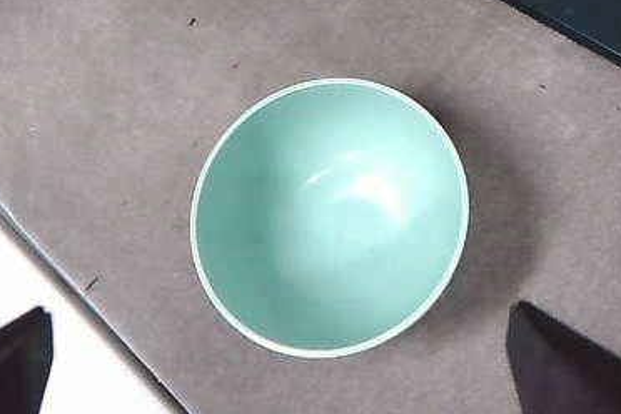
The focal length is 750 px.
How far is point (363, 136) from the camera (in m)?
0.355
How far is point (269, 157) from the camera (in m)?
0.357
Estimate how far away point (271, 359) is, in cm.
35.6
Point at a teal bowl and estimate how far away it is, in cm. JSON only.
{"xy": [331, 216], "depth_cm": 36.4}
